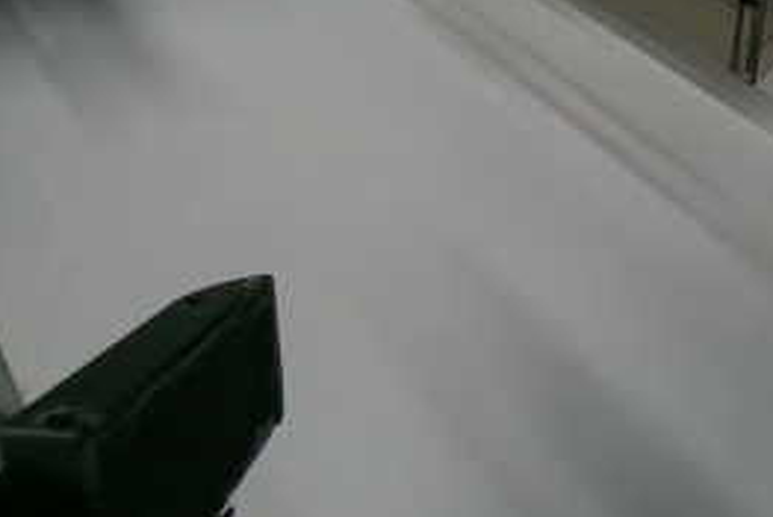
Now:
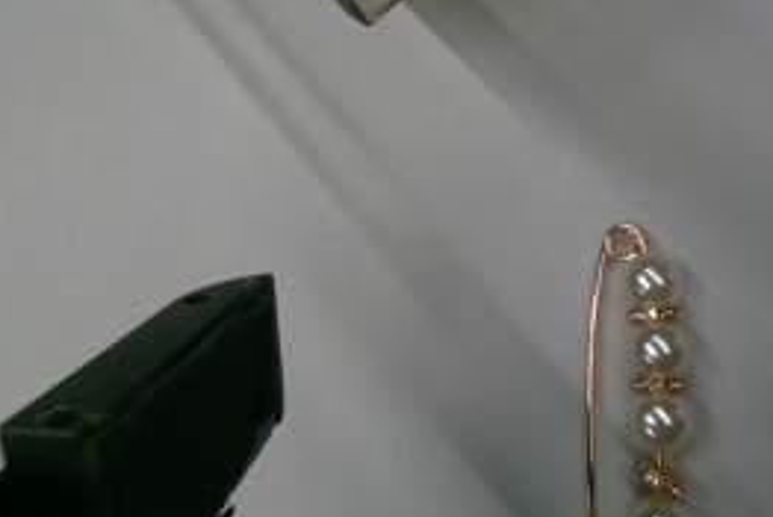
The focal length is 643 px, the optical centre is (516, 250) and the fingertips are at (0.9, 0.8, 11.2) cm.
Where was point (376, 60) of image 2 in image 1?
[700, 132]
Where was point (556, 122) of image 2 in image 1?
out of view
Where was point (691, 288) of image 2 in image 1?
out of view
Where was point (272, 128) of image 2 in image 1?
[632, 174]
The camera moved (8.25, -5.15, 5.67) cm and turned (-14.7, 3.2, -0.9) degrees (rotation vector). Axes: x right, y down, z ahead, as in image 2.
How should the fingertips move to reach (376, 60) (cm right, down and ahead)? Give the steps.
In image 1: (700, 132)
Lens distortion: small
Without the rotation = (700, 132) rotated by (14.7, -3.2, 0.9) degrees = (679, -45)
Shift in x = 679 − 376 = 303 px
Pixels from centre = 679 − 516 = 163 px
Depth = (focal length × move right − pixels from centre × move ahead) / shift = (643 × 8.25 − 163 × 5.67) / 303 = (5304.75 − 924.21) / 303 = 4380.54 / 303 = 14.5 cm
Right of the camera = (x − centre x) × depth / focal length = (376 − 516) × 14.5 / 643 = -3.2 cm
Down from the camera = (y − centre y) × depth / focal length = (60 − 250) × 14.5 / 643 = -4.3 cm
From the fingertips = (right, down, depth) − fingertips = (-3.2, -4.3, 14.5) − (0.9, 0.8, 11.2) = (-4.1, -5.1, 3.3) cm
If I closed now, would that point be between the fingertips? no
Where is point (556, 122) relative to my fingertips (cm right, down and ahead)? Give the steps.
In image 1: out of view, so can't triangulate
Depth by eye ≈ 13.7 cm
Right of the camera = (x − centre x) × depth / focal length = (556 − 516) × 13.7 / 643 = 0.9 cm
Down from the camera = (y − centre y) × depth / focal length = (122 − 250) × 13.7 / 643 = -2.7 cm
From the fingertips = (right, down, depth) − fingertips = (0.9, -2.7, 13.7) − (0.9, 0.8, 11.2) = (0.0, -3.5, 2.5) cm
If I closed now, would that point be between the fingertips? no
